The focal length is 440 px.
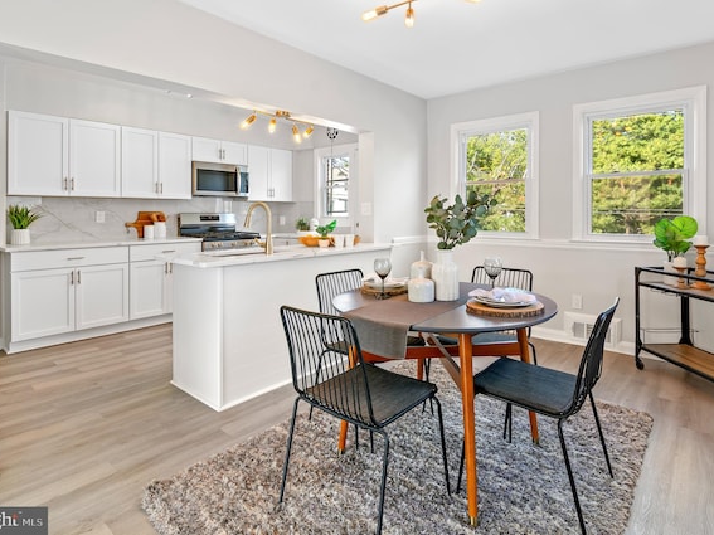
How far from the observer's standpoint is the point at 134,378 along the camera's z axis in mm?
3426

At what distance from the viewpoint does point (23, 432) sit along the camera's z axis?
8.41 feet

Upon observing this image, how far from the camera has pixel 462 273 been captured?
505 cm

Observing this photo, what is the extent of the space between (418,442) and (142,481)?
137 centimetres

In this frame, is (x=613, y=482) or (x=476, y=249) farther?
(x=476, y=249)

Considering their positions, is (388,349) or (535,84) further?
(535,84)

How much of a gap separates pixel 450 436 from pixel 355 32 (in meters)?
2.89

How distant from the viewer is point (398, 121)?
4.70 m

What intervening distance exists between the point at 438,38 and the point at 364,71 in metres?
0.87

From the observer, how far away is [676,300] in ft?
12.3

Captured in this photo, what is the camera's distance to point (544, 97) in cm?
436

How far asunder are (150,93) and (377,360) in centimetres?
446

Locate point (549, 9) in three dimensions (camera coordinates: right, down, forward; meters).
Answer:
(1.30, -1.74, 2.97)

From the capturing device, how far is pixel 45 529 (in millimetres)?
1770

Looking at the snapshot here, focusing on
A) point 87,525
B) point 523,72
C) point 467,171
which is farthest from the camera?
point 467,171

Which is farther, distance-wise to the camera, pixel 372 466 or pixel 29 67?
pixel 29 67

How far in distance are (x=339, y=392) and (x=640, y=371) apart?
2836 millimetres

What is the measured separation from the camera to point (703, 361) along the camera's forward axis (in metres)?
3.15

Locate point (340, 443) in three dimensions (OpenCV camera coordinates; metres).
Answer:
(-0.08, 0.91, 2.30)

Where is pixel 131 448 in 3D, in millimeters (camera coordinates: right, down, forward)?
(-1209, 973, 2399)

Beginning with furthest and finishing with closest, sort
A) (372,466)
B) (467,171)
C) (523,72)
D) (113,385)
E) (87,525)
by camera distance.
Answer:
(467,171), (523,72), (113,385), (372,466), (87,525)

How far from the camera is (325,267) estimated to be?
12.2ft

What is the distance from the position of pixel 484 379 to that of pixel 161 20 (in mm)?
2780
